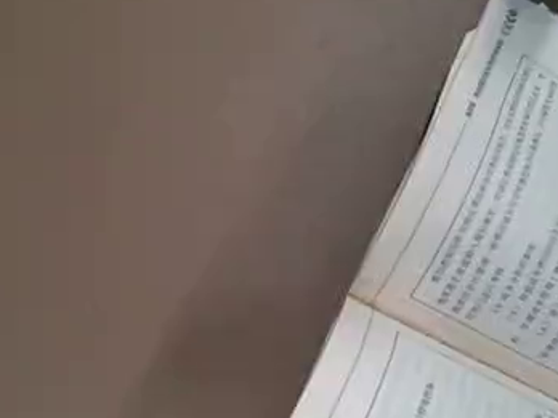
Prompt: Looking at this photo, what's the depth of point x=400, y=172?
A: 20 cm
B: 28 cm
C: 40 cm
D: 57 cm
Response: B

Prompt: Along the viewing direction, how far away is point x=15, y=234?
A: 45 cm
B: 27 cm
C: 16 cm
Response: B

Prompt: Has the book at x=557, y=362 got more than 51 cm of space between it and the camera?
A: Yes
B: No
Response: B

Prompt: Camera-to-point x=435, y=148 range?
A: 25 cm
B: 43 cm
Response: A

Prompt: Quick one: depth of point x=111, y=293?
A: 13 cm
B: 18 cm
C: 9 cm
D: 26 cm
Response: D

